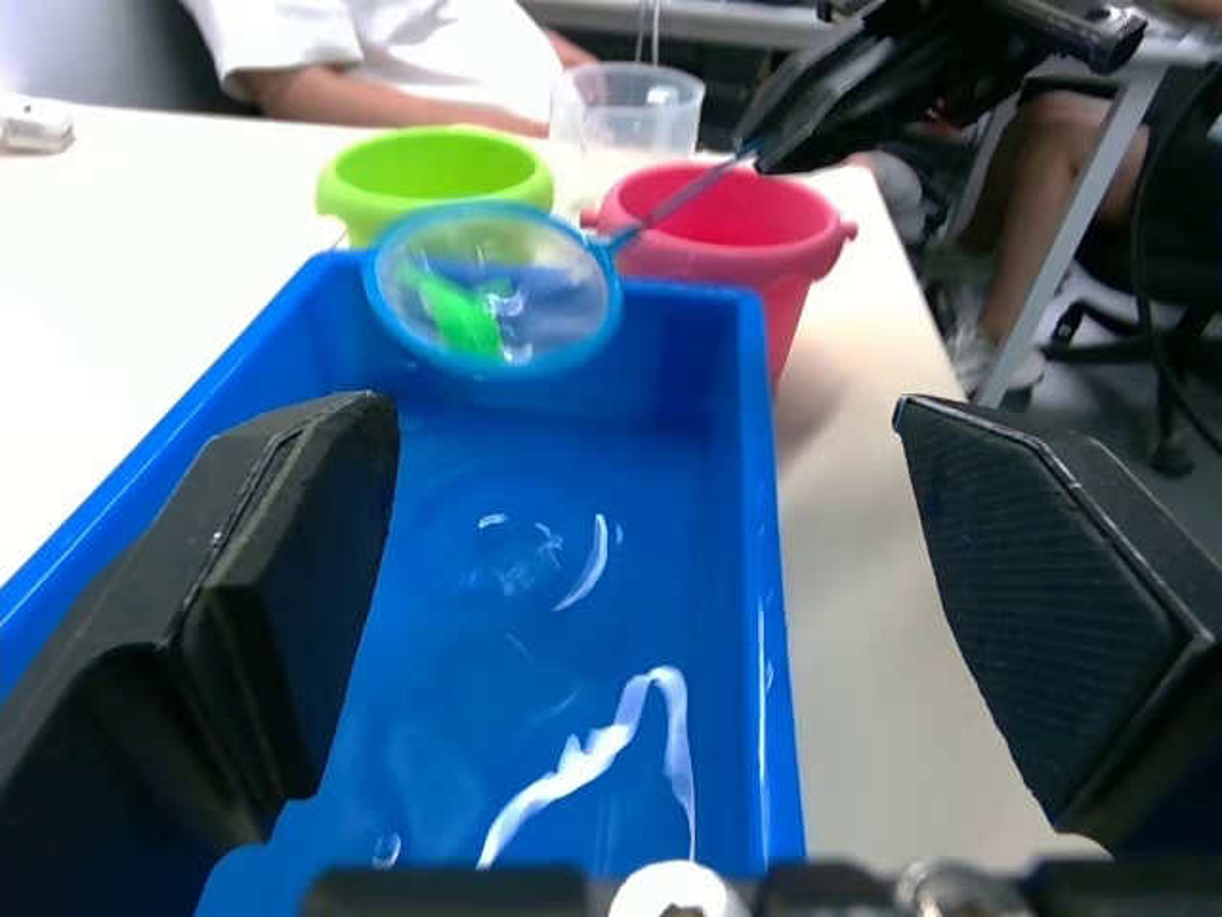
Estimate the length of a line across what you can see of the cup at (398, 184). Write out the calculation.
Physical size ≈ 10.4 cm
Edge pixels: (315, 200), (542, 157)
Size in pixels = √((542 − 315)² + (200 − 157)²) = 231 px
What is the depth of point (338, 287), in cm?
30.4
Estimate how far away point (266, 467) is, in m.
0.067
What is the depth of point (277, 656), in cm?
6.1
